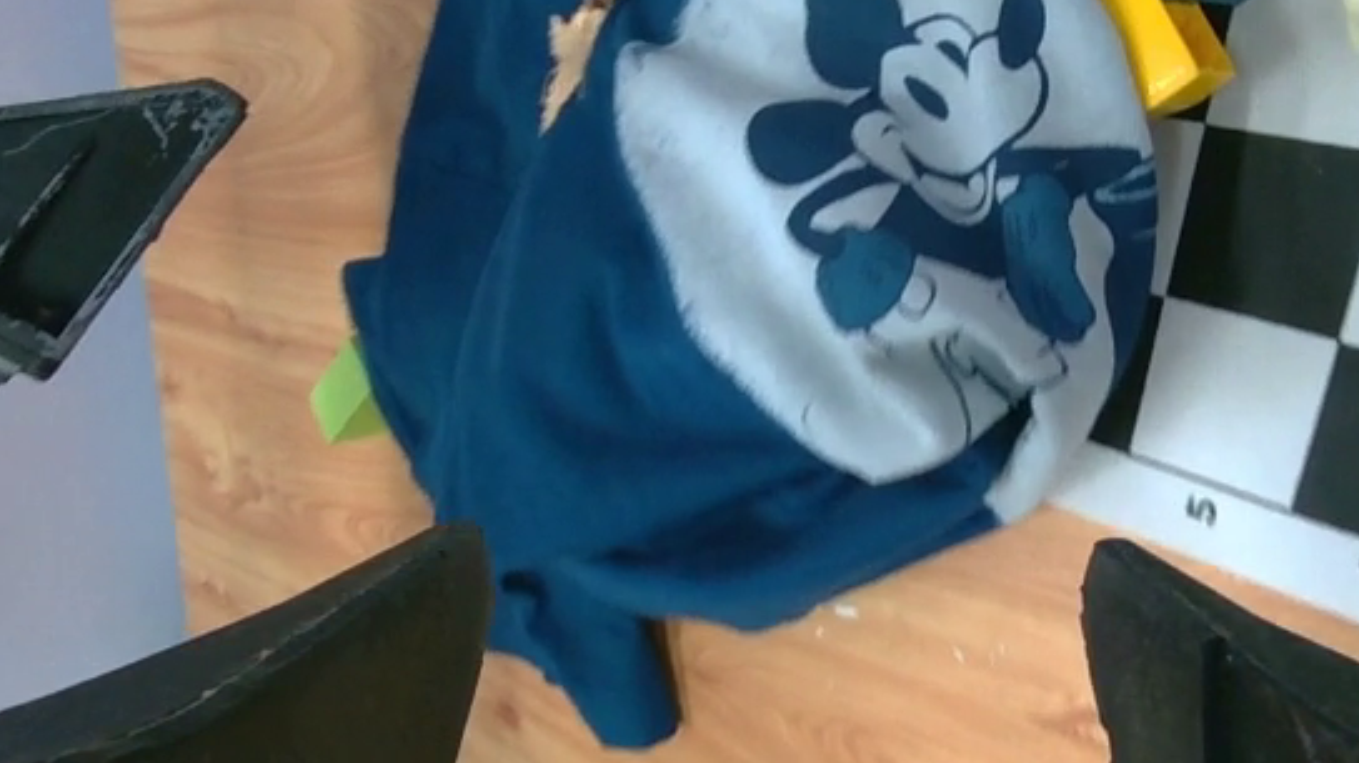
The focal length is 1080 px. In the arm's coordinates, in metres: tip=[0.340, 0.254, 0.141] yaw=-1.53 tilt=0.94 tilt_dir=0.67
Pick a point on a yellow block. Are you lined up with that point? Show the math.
Yellow block: pixel (1170, 43)
Going straight down, the gripper lands at: (1070, 451)
Gap right in the image ~ 0.015 m
Gap up in the image ~ 0.076 m
Image right, in the arm's axes = (cos(yaw), sin(yaw)) = (cos(-1.53), sin(-1.53)) = (0.041, -0.999)
Image up, in the arm's axes = (-sin(yaw), cos(yaw)) = (0.999, 0.041)
Move = gap right * image right + gap up * image up = 0.015 * (0.041, -0.999) + 0.076 * (0.999, 0.041) = (0.077, -0.012) m
Target = tip + move = (0.340, 0.254) + (0.077, -0.012) = (0.417, 0.242) m
Length of the move = sqrt(0.077**2 + (-0.012)**2) = 0.078 m
Lined up (within 0.02 m)? 0.078 >= 0.02, so no
